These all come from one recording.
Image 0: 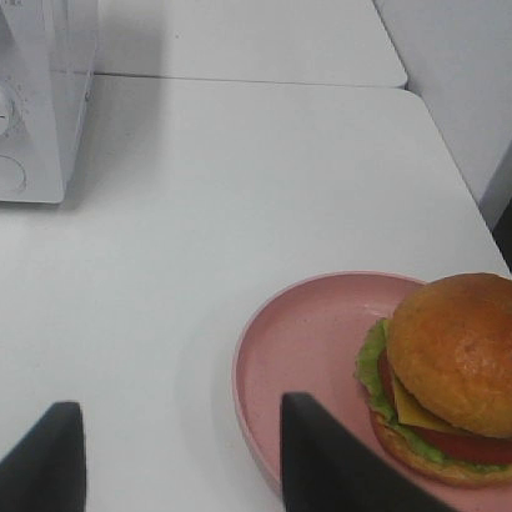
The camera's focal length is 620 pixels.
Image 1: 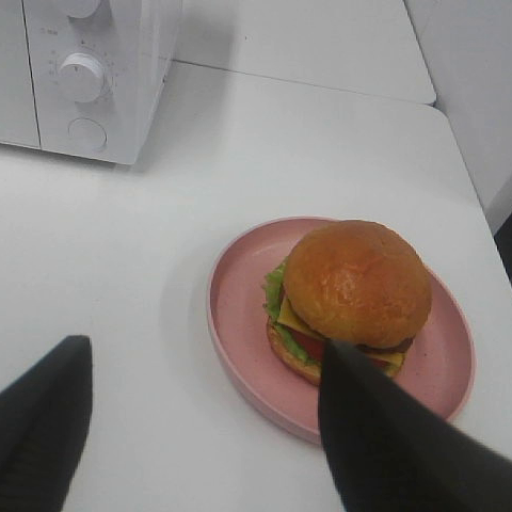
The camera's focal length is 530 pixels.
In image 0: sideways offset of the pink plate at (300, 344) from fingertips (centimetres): right by 9.3
